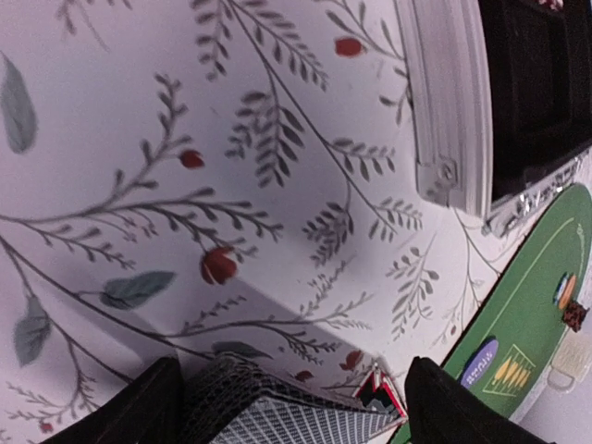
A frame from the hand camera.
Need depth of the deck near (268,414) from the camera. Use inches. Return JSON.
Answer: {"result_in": 3.3}
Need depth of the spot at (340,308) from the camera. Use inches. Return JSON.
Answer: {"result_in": 4.7}
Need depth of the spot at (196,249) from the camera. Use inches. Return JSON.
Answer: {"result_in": 3.4}
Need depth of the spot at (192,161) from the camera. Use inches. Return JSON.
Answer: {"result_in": 3.2}
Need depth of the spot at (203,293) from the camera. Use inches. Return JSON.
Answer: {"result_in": 3.6}
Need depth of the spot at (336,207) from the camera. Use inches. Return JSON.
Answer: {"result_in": 4.1}
